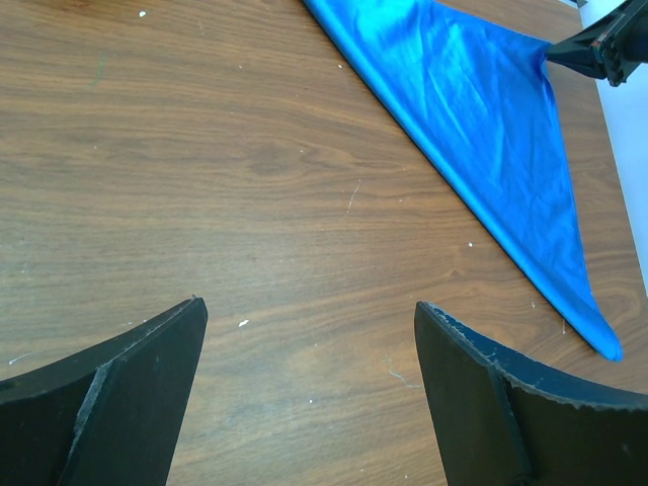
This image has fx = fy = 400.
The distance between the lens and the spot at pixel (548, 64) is 24.0 inches.
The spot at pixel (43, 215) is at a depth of 10.6 inches.
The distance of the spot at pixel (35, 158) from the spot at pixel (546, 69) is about 25.7 inches.
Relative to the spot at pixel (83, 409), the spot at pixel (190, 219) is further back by 9.5 inches.
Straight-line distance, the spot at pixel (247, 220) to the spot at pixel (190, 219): 1.8 inches.
